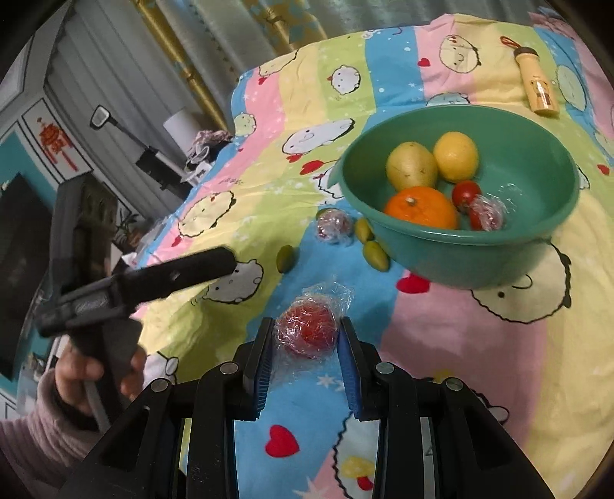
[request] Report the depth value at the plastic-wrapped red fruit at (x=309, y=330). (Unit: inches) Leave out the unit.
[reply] 4.0
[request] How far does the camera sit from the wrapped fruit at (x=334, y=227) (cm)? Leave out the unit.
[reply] 21.6
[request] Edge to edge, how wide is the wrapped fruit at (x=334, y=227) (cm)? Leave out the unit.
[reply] 3.7
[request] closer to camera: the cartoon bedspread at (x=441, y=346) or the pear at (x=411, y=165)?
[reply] cartoon bedspread
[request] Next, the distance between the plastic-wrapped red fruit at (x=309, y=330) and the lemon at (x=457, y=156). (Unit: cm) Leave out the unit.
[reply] 21.9
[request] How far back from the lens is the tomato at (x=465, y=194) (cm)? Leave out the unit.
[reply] 17.0
